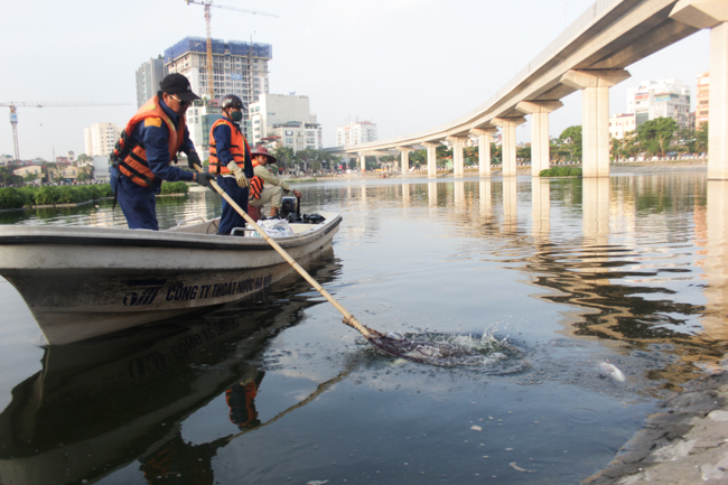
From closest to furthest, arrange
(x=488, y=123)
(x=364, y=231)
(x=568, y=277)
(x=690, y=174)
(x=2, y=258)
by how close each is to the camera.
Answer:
(x=2, y=258) → (x=568, y=277) → (x=364, y=231) → (x=690, y=174) → (x=488, y=123)

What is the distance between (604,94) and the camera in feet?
128

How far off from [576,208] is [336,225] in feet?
33.4

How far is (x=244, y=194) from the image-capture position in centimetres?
686

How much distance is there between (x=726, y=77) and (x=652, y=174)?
34408 mm

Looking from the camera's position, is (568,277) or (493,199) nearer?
(568,277)

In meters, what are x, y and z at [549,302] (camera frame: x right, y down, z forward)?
(2.09, 0.68, 5.55)

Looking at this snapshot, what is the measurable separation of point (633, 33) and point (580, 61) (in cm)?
562

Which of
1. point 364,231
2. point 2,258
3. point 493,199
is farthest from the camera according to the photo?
point 493,199

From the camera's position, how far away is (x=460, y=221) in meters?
14.8

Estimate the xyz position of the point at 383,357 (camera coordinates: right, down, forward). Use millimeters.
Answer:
(166, 979, 4184)

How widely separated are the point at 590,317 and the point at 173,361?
13.0 feet

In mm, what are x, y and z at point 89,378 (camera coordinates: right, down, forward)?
(-2218, 1093, 3977)

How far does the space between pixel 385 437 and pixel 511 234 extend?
30.2 ft

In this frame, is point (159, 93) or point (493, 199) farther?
point (493, 199)

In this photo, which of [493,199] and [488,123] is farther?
[488,123]

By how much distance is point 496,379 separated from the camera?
11.8 ft

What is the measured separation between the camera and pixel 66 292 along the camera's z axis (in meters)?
4.38

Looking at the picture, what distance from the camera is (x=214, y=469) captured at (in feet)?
8.54

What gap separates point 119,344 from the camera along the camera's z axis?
4754 millimetres

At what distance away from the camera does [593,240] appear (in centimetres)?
982

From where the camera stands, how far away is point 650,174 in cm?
5688

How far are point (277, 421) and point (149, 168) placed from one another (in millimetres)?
3503
